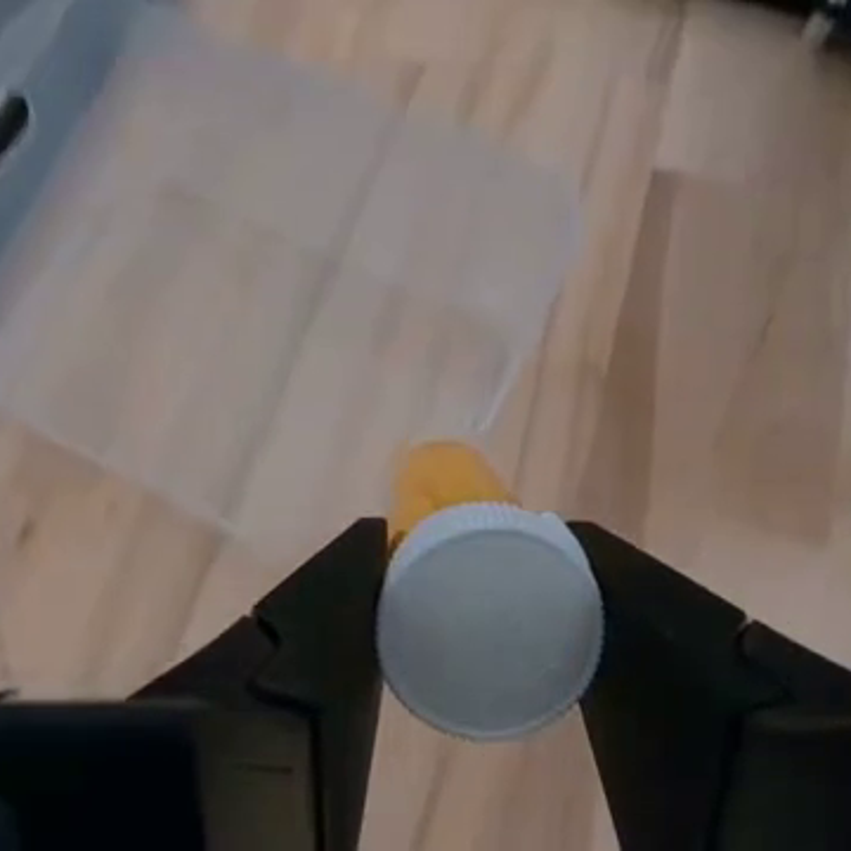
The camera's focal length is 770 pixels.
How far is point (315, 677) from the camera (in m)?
0.06
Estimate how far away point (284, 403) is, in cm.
28.4
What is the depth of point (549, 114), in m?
0.35
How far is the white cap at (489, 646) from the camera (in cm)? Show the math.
Actual size: about 2.5 cm
Endpoints: (489, 504), (489, 738)
Size in pixels = 738 - 504 = 234 px
Distance = focal length * actual size / size in pixels = 770 * 2.5 / 234 = 8.2 cm
